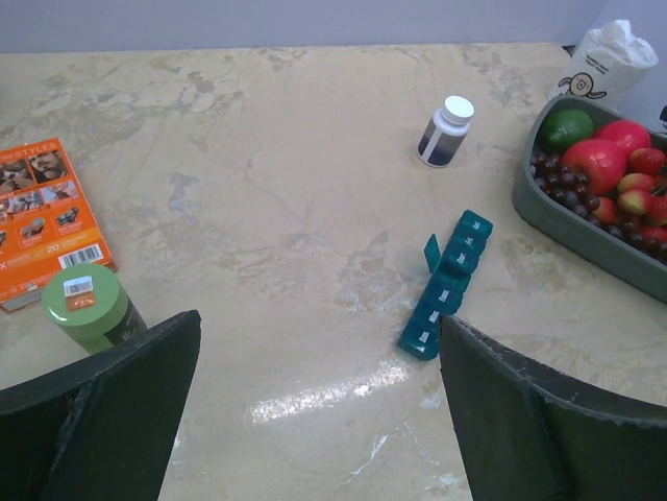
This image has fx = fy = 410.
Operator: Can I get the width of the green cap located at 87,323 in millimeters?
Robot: 55 mm
